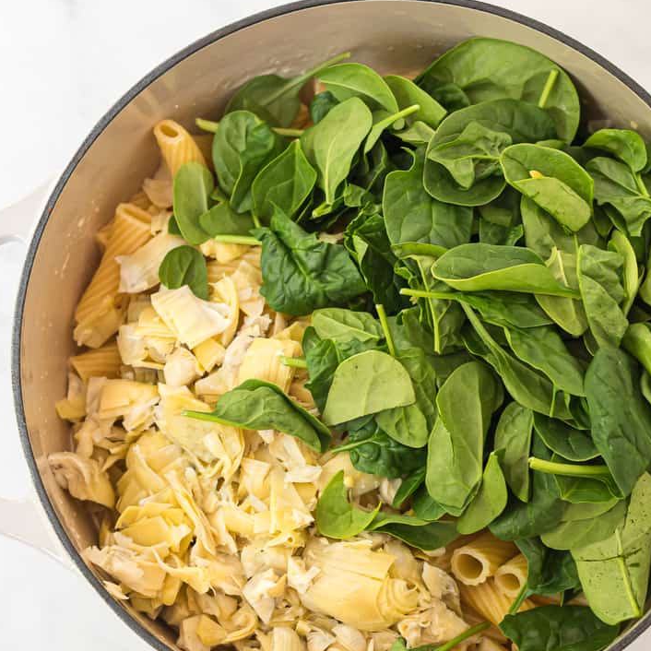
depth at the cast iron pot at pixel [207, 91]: 0.583 metres.
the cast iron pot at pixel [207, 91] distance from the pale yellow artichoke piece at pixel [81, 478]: 0.154 metres.
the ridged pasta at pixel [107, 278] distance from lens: 0.589 metres.
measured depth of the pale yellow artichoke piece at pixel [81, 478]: 0.568 metres.
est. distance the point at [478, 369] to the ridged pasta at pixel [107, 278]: 0.153 metres.
